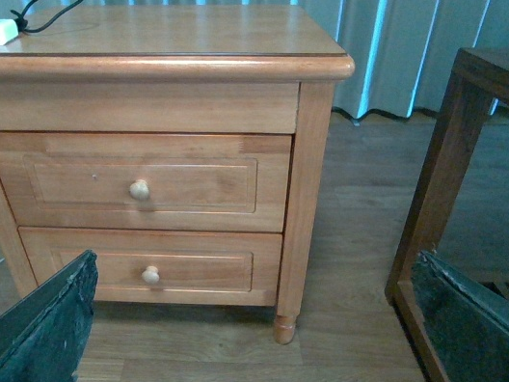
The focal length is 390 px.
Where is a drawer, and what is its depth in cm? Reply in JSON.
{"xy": [197, 267], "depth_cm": 56.3}
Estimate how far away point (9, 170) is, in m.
0.487
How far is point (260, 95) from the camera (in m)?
0.419
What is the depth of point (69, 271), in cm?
8.6
